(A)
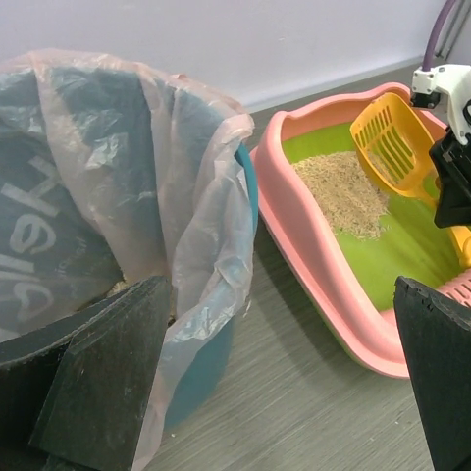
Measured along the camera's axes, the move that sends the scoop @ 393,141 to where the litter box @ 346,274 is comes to 2.8 inches left, 6.1 inches down and 3.6 inches back.
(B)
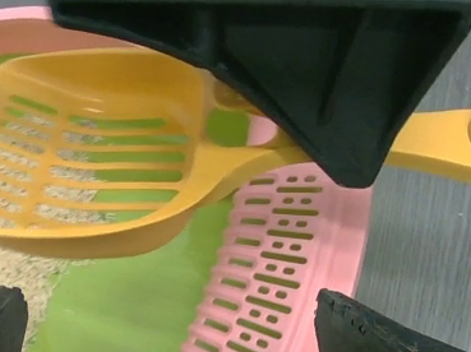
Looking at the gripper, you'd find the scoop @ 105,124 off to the left in this shot.
